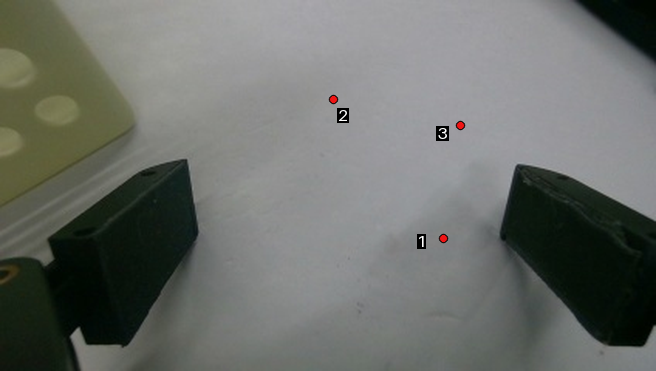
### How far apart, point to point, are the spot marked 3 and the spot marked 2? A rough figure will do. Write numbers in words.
Forty-six millimetres.

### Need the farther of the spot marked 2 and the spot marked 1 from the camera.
The spot marked 2.

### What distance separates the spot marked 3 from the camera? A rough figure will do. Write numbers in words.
One hundred eighteen millimetres.

